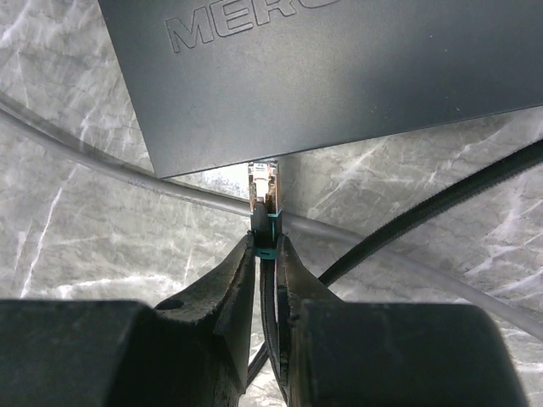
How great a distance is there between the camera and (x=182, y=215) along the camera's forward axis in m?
0.173

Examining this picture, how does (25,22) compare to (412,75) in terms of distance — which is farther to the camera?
(25,22)

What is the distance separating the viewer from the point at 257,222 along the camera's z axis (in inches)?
5.52

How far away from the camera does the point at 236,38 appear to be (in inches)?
4.40

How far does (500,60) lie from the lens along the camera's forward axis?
0.319 feet

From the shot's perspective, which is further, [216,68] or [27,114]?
[27,114]

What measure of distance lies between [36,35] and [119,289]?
0.143 meters

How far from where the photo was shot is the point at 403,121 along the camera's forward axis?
109 mm

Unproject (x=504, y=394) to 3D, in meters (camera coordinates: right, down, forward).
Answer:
(0.020, 0.017, 0.029)

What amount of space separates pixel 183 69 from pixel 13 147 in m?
0.136

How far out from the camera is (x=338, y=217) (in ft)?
0.500

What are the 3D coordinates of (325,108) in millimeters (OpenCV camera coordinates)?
(16, -32, 112)

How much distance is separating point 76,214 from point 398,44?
7.34 inches

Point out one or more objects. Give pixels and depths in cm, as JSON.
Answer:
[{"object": "plug", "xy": [265, 190], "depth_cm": 13.8}]

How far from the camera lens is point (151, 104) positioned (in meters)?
0.129

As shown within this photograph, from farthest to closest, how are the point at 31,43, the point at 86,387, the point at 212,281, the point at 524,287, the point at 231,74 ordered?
the point at 31,43, the point at 524,287, the point at 231,74, the point at 212,281, the point at 86,387

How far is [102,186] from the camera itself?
18.1 centimetres

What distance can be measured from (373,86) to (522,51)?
42 mm
